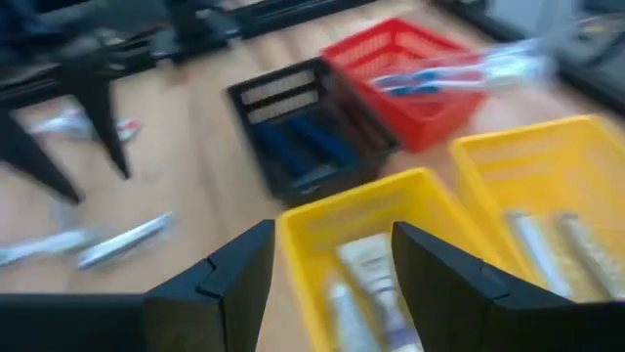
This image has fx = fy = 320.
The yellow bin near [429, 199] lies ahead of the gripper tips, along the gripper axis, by 11.0 cm.
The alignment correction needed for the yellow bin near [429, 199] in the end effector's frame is 7.4 cm right and 3.8 cm down.
